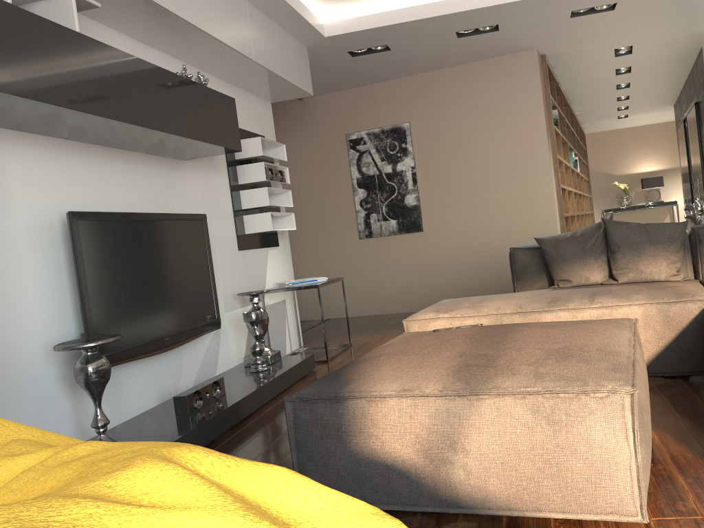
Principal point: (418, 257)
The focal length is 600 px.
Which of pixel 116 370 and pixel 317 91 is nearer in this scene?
pixel 116 370

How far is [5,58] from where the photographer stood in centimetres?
200

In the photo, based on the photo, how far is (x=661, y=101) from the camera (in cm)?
988

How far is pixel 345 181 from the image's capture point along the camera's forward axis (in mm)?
6726

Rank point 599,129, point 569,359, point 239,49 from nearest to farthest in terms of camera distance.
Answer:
point 569,359 → point 239,49 → point 599,129

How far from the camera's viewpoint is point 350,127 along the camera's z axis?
21.8 feet

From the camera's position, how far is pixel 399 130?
6.44 m

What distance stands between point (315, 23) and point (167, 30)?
5.26ft

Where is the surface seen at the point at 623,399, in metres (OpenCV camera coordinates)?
(0.53, 0.36, 1.55)

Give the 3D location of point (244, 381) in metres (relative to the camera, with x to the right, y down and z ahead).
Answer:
(-1.01, 0.72, 3.51)

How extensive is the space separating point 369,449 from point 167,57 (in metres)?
2.93

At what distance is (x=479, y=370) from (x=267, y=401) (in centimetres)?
193

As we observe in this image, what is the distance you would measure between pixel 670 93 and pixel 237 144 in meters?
7.77

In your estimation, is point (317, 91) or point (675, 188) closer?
point (317, 91)

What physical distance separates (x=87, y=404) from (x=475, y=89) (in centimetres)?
468

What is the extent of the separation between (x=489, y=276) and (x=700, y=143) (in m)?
3.42

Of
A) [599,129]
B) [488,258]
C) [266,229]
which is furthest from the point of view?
[599,129]

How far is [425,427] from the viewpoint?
1.71m

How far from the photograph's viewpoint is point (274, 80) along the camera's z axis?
4502 millimetres

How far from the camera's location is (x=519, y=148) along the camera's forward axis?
6.07m

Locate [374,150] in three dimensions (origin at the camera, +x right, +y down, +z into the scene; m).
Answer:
(-0.48, -1.17, 6.55)

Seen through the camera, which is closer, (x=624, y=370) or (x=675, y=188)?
(x=624, y=370)

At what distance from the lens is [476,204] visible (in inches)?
246
